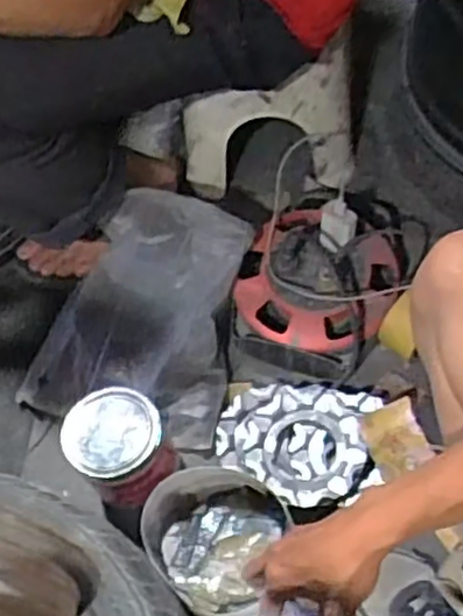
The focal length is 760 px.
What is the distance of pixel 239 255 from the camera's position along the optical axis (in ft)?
2.94

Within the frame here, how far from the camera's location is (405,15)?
1254 millimetres

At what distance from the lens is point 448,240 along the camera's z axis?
587 mm

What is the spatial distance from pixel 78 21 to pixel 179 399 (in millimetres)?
421

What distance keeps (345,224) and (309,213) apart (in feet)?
0.34

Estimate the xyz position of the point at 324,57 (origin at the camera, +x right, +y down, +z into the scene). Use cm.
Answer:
(11.4, -29.7, 93.9)

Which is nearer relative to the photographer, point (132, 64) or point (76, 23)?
point (76, 23)

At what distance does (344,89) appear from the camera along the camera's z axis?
995 mm

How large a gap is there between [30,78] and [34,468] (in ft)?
1.48

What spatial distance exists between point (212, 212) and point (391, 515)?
476 mm

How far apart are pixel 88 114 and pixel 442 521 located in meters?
0.53

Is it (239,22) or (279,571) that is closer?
(279,571)

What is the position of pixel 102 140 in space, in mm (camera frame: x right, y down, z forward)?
(-136, -175, 841)

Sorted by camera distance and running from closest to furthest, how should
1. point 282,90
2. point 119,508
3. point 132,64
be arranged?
point 132,64 → point 119,508 → point 282,90

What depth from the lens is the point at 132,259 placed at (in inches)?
37.12

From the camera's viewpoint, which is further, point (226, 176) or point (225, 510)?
point (226, 176)

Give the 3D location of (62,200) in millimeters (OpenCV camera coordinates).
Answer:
(-185, -115, 868)

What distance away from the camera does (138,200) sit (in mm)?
949

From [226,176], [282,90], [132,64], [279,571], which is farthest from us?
[226,176]

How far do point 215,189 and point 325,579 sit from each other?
675mm

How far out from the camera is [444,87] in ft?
3.48

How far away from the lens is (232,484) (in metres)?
0.83

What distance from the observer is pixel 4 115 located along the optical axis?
725 millimetres
